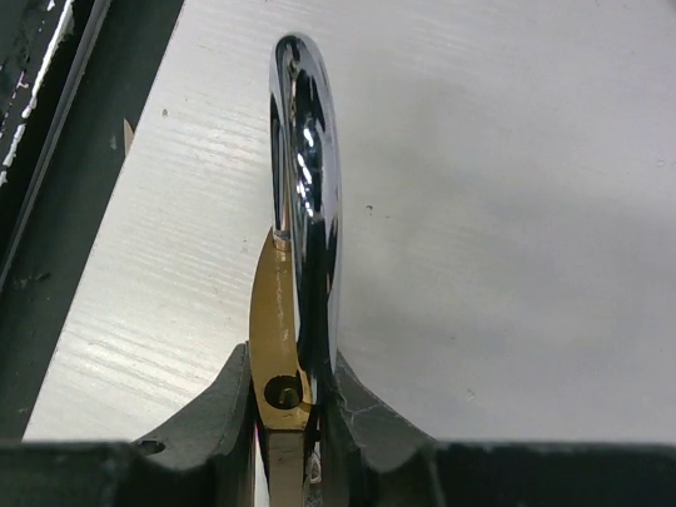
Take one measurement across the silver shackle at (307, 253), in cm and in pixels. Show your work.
True size ≈ 6.6 cm
Endpoints: (302, 35), (311, 390)
Size in pixels = √((311 − 302)² + (390 − 35)²) = 355 px
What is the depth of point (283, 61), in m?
0.08
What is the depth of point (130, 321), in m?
0.19
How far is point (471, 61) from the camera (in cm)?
17.7
